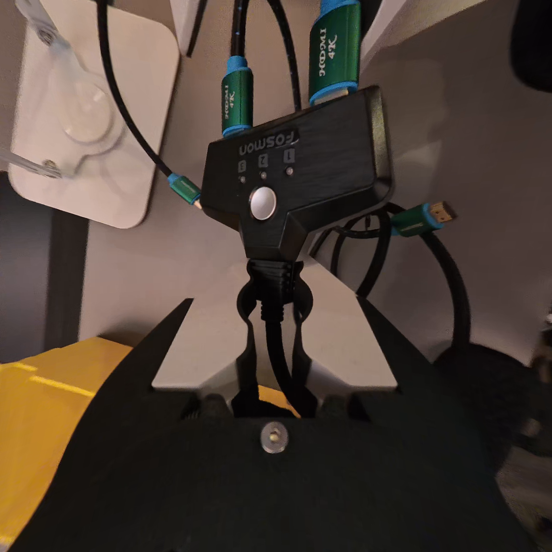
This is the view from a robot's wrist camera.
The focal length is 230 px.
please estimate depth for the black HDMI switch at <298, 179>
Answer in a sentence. The black HDMI switch at <298, 179> is at a depth of 3.6 in.
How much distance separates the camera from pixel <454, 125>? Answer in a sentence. Relative to the camera, pixel <454, 125> sits at a depth of 10.2 in.
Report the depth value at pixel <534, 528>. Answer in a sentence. Pixel <534, 528> appears at a camera distance of 43.5 in.
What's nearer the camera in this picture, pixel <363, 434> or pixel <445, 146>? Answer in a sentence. Of pixel <363, 434> and pixel <445, 146>, the shallower in depth is pixel <363, 434>.
